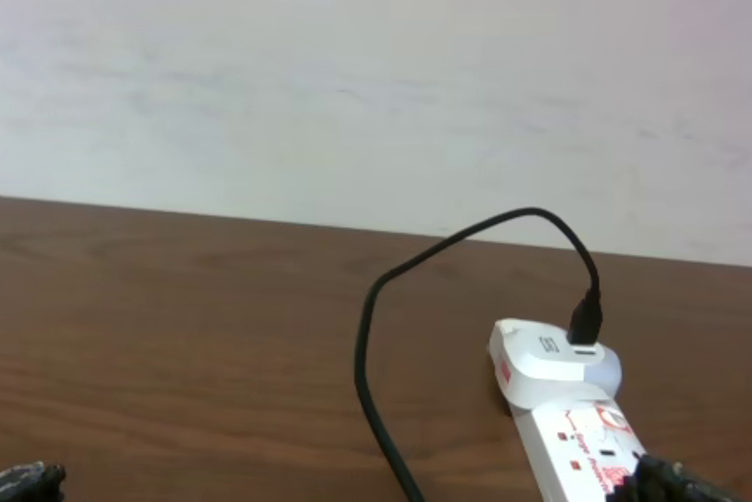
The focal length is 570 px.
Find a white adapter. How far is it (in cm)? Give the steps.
Pixel: (556, 376)
Edge pixels: (533, 470), (632, 433)
Size in pixels = √((632 - 533)² + (470 - 433)²) = 106 px
True size ≈ 6.3 cm
Distance from the camera = focal length · true size / size in pixels = 570 · 6.3 / 106 = 33.9 cm
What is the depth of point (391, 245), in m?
0.579
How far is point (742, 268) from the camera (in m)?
0.602
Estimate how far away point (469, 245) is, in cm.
59.7
